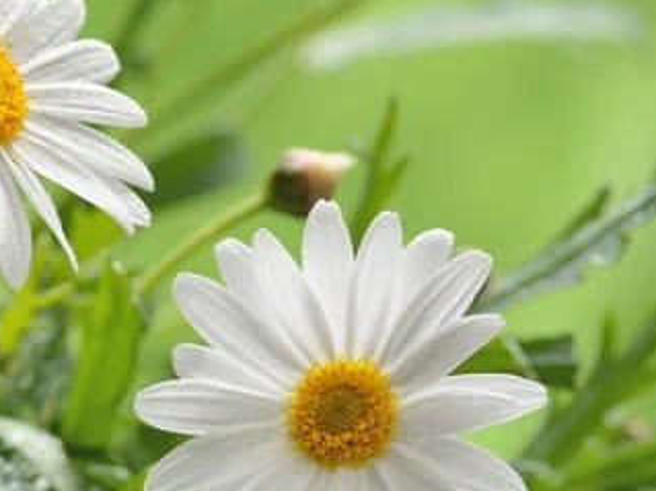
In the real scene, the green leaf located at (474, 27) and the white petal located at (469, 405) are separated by 179 mm, point to point.
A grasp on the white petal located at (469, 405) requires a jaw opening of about 5 mm.
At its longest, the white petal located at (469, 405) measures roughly 15 mm.
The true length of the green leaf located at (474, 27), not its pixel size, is 54 mm.
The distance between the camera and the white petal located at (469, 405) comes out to 297 mm.
